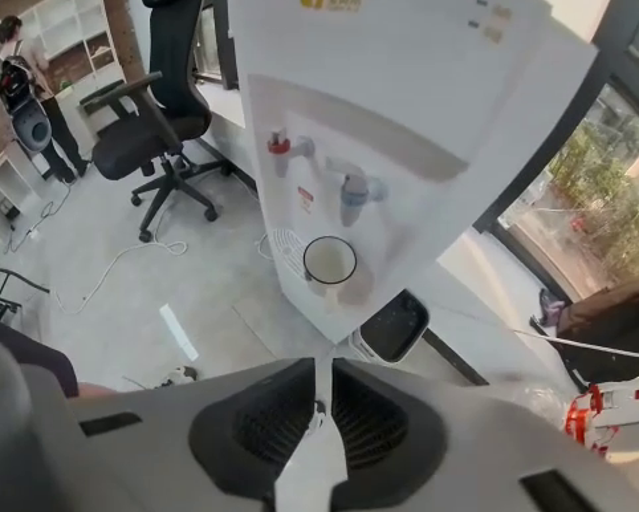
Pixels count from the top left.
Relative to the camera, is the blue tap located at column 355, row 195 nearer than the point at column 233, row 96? Yes
